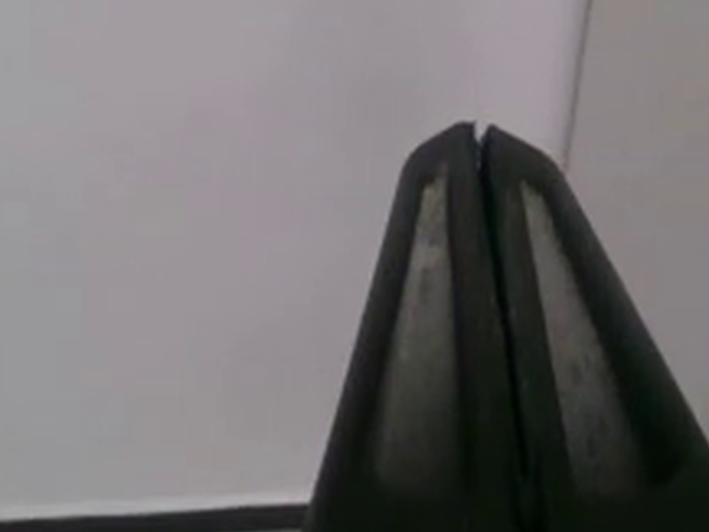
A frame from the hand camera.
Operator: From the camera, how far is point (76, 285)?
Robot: 83.6 centimetres
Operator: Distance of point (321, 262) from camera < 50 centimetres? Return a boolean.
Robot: false
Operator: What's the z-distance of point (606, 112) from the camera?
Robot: 66.3 centimetres
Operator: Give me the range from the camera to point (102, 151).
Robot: 75.3 centimetres
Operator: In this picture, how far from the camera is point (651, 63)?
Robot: 57.4 centimetres
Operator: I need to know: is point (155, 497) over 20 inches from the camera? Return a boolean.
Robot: true
